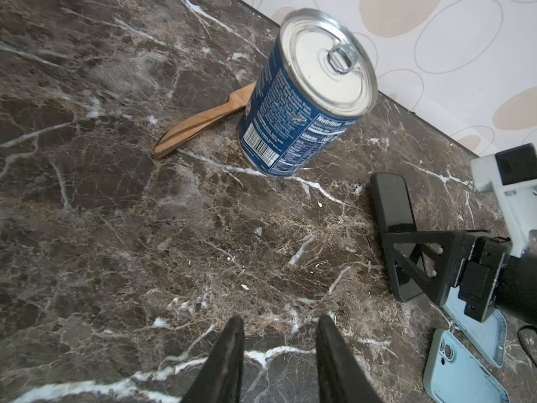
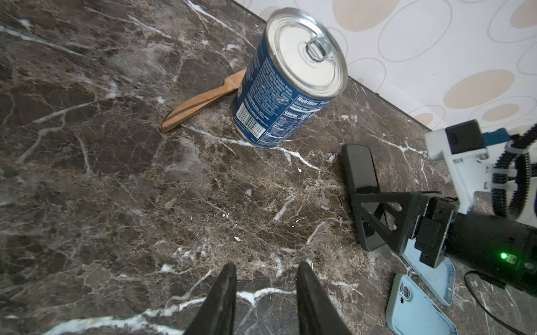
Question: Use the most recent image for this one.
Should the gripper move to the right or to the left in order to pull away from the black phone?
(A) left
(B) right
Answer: (A)

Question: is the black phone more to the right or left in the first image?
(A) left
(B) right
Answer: (B)

